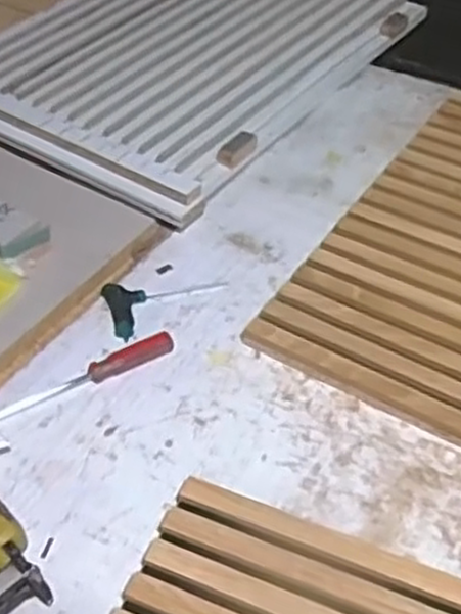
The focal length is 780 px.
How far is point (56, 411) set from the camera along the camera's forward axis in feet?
2.319

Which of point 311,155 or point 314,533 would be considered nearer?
point 314,533

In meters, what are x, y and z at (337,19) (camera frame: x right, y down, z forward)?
(0.156, -0.418, 1.184)

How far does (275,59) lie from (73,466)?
683 millimetres

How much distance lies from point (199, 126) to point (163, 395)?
1.375ft

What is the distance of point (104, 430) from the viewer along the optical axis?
692 millimetres

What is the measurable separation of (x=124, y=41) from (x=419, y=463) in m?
0.771

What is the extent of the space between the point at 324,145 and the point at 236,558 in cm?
57.5

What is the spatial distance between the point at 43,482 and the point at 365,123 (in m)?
0.632

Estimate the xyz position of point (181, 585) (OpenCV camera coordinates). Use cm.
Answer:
(-3.7, 20.9, 57.2)

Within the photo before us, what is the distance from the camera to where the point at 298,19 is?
1188 mm

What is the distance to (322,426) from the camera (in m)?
0.699

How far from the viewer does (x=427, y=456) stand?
67.8 cm

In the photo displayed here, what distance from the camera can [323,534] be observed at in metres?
0.600

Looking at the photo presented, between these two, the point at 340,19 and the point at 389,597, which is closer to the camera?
the point at 389,597

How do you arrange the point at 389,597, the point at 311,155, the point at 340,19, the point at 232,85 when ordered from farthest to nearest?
the point at 340,19
the point at 232,85
the point at 311,155
the point at 389,597

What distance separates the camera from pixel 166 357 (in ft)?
2.463

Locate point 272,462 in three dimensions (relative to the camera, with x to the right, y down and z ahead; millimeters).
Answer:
(36, 135, 673)

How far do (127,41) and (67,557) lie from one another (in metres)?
0.800

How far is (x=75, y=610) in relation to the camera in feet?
1.901

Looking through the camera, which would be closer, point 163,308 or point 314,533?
point 314,533

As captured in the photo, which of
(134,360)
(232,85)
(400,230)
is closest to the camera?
(134,360)

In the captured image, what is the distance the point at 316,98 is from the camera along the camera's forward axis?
1.064 metres
